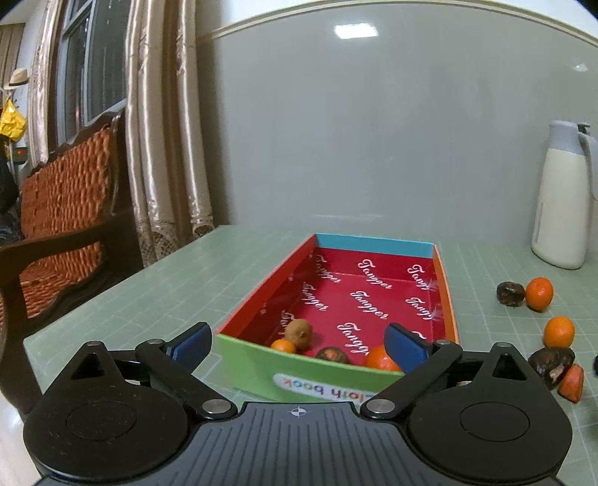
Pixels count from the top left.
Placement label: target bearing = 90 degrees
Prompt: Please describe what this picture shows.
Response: A black two-jawed gripper faces a green tiled-pattern table holding an open red-lined box with several fruits inside, more produce and a white jug to the right, and a wooden bench and curtains to the left.

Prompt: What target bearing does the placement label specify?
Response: The placement label specifies a target bearing of 90 degrees.

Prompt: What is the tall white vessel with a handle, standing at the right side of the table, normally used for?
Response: It is normally used for holding and pouring liquids.

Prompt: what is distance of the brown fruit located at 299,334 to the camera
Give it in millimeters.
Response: Approx. 237 mm

